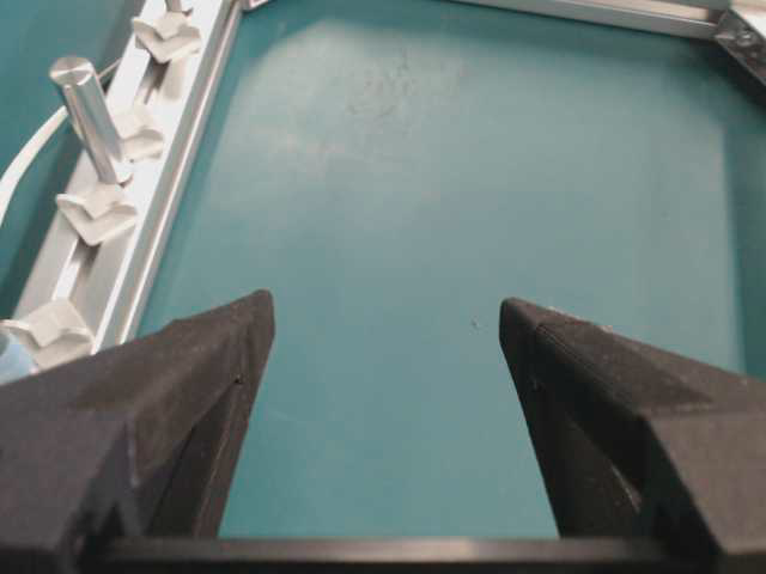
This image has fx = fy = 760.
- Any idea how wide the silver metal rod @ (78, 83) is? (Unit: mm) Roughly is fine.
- Looks like 11 millimetres.
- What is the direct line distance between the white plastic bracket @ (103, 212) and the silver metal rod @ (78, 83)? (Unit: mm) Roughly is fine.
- Close to 50 millimetres.
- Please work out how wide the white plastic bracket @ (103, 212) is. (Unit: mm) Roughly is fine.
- Close to 20 millimetres.
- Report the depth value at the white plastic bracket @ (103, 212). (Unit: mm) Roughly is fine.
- The white plastic bracket @ (103, 212) sits about 261 millimetres away.
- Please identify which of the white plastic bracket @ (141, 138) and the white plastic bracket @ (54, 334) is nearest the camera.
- The white plastic bracket @ (54, 334).
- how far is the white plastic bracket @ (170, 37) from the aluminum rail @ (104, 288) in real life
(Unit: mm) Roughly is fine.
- Close to 109 millimetres.
